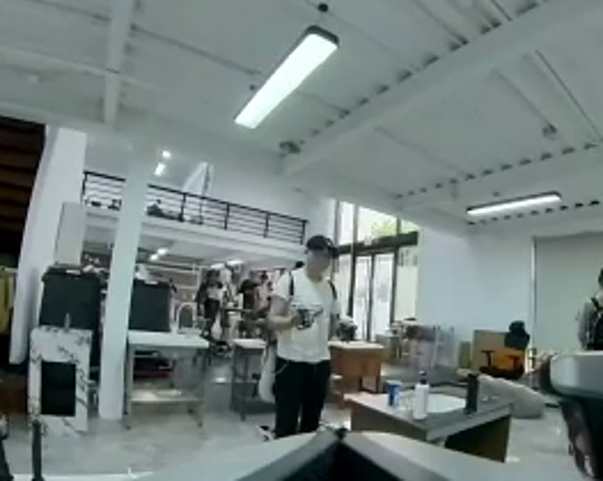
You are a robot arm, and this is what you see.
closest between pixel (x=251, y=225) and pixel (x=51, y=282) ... pixel (x=51, y=282)
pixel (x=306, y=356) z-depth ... 2.13 meters
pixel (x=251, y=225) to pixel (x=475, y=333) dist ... 4.10 meters
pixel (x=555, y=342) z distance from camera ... 4.47 meters
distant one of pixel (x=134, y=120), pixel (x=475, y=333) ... pixel (x=475, y=333)
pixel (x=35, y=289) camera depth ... 3.12 meters
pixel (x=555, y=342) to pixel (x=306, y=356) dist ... 4.66 meters
